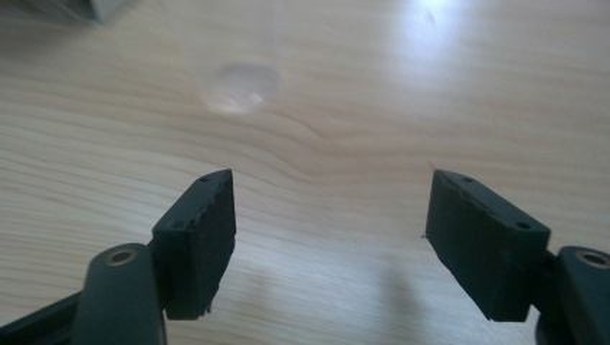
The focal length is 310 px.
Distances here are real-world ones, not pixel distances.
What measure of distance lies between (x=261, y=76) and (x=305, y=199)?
9.4 centimetres

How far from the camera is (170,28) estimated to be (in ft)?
0.774

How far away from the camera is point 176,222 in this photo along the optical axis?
0.227 ft

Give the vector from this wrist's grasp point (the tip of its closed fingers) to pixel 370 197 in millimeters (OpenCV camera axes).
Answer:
(21, 5, 31)

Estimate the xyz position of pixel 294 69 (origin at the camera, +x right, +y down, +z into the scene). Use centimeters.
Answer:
(-0.7, -6.6, 20.1)

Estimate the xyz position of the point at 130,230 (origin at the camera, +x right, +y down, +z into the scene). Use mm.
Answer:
(-76, 26, 136)

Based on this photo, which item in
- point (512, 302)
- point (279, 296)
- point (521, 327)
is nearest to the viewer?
point (512, 302)

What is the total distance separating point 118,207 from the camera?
143mm

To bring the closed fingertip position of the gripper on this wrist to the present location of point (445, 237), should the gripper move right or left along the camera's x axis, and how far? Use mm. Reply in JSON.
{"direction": "right", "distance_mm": 32}

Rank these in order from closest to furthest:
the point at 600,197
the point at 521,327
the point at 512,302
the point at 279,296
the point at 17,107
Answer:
the point at 512,302, the point at 521,327, the point at 279,296, the point at 600,197, the point at 17,107

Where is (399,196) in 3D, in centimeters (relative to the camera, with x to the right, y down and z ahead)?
(4.3, 1.1, 14.3)

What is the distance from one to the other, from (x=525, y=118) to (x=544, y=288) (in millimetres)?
139

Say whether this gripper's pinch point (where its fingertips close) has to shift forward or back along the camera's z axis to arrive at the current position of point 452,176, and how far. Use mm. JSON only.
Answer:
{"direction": "back", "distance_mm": 19}

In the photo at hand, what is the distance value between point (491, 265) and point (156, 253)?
0.075m

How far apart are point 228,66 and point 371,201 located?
0.131m

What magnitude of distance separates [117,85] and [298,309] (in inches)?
6.95

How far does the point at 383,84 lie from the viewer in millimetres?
190

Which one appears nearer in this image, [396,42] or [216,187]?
[216,187]

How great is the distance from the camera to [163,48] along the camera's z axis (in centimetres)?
21.9

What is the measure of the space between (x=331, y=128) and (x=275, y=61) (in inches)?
2.79

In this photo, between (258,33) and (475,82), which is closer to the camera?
(475,82)

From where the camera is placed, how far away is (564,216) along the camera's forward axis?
0.136m

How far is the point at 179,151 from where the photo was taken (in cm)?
16.2

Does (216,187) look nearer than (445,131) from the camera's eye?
Yes

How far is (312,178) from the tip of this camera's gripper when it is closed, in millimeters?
38

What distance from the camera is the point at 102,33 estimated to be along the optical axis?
0.234 meters

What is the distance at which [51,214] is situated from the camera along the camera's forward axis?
0.142m
